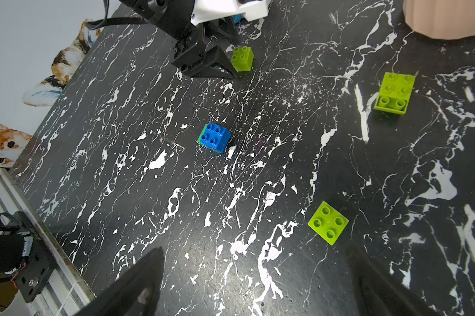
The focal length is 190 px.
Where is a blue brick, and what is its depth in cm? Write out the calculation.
Pixel: (215, 133)
Edges: (202, 130), (227, 143)
Size in the image = √((227 - 202)² + (143 - 130)²) = 28 px
Actual size ≈ 4.5 cm
Distance = focal length × actual size / size in the image = 190 × 4.5 / 28 = 30.5 cm
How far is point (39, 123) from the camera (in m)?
0.559
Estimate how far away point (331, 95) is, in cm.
27.4
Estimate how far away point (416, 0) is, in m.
0.228
